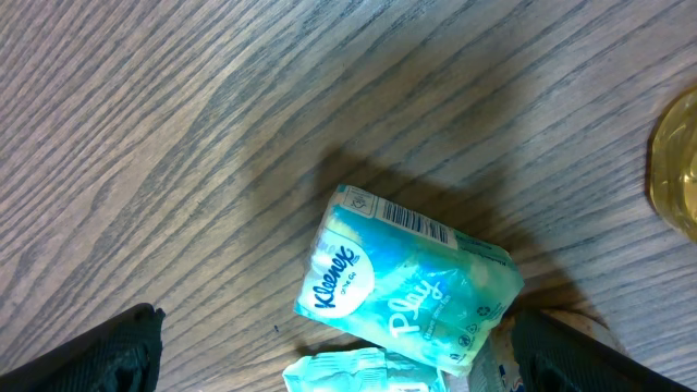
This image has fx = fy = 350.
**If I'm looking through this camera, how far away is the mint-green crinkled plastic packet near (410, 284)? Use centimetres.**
12.7 cm

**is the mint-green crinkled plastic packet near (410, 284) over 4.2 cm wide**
Yes

